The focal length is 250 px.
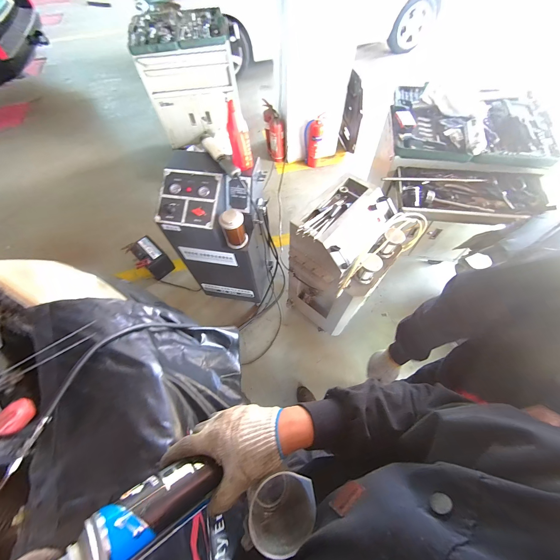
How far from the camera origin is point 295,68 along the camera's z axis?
6.324ft

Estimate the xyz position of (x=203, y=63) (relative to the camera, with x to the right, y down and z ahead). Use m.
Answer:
(-0.610, -1.720, 1.955)

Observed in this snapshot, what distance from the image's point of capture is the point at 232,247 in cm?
118.6

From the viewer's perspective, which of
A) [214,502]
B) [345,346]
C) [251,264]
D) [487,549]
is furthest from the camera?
[345,346]

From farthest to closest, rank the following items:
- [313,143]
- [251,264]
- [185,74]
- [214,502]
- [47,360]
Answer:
[313,143]
[185,74]
[251,264]
[47,360]
[214,502]

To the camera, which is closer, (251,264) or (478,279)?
(478,279)

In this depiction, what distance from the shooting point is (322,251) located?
0.99 metres

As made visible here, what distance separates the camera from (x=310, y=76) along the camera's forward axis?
77.73 inches

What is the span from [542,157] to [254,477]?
1.59m

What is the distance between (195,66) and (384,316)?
2.44 m

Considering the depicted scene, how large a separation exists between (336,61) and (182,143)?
1558 mm

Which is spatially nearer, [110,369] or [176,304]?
[110,369]

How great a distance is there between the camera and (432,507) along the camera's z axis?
0.21 meters

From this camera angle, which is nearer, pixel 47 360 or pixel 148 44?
pixel 47 360

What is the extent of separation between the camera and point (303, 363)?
1627 millimetres

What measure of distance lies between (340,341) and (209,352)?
1.07 meters

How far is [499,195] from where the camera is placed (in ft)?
3.85

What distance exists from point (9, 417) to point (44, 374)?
0.315 feet

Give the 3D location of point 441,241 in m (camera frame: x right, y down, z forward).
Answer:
(1.053, -0.253, 1.600)

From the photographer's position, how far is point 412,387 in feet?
1.27

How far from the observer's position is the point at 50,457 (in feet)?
1.67

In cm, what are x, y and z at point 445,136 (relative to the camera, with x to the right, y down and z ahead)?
(80.0, -69.0, 118.5)

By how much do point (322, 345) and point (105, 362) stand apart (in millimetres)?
1327
